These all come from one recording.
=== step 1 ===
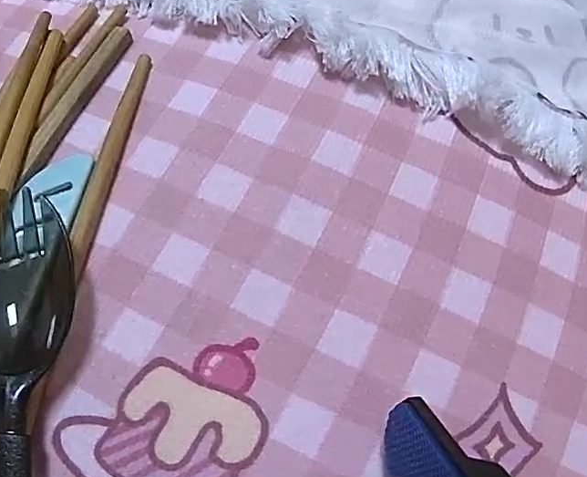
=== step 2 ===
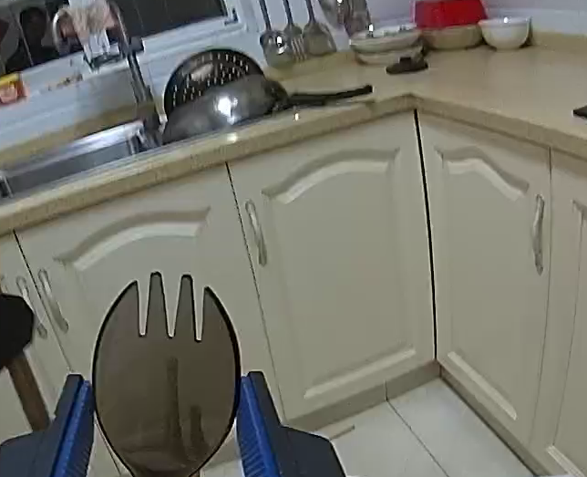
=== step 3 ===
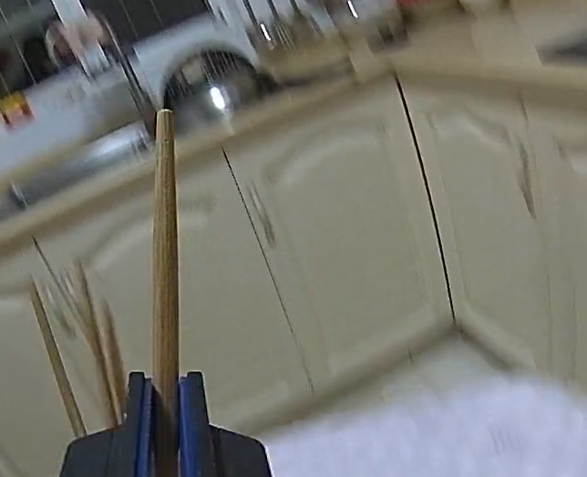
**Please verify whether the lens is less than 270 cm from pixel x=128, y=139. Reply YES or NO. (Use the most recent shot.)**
YES

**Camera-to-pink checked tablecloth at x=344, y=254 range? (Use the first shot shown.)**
approx. 15.0 cm

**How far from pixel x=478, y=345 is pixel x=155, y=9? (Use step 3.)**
approx. 137.9 cm

